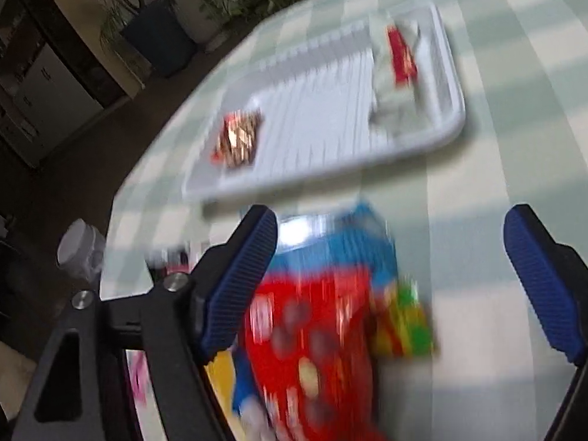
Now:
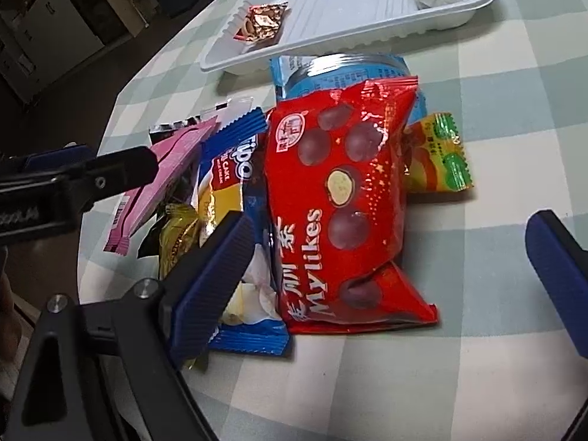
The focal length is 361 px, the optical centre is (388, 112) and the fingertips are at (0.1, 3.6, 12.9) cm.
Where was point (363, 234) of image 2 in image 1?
[333, 418]
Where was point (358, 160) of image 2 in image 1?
[321, 358]
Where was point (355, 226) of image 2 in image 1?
[325, 414]
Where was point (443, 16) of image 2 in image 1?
[408, 150]
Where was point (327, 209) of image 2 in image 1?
[301, 396]
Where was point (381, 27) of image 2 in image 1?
[347, 164]
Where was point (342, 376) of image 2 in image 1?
out of view
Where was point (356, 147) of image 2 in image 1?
[318, 347]
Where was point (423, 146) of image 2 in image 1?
[386, 320]
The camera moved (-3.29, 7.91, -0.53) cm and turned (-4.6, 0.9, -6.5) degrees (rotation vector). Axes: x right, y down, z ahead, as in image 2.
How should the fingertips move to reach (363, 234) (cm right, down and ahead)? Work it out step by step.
Match in image 1: (333, 418)
Lens distortion: too large to triangulate
Depth ≈ 13.7 cm
Right of the camera ≈ -1.0 cm
Down from the camera ≈ 4.8 cm
Offset = (right, down, depth) − fingertips = (-1.0, 4.8, 13.7) − (0.1, 3.6, 12.9) = (-1.1, 1.2, 0.8) cm
Between the fingers? maybe
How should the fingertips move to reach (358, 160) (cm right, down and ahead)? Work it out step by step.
Match in image 1: (321, 358)
Lens distortion: too large to triangulate
Depth ≈ 14.9 cm
Right of the camera = (x − centre x) × depth ÷ focal length = (358 − 388) × 14.9 ÷ 361 = -1.2 cm
Down from the camera = (y − centre y) × depth ÷ focal length = (160 − 112) × 14.9 ÷ 361 = 2.0 cm
Offset = (right, down, depth) − fingertips = (-1.2, 2.0, 14.9) − (0.1, 3.6, 12.9) = (-1.3, -1.6, 2.0) cm
Between the fingers? no
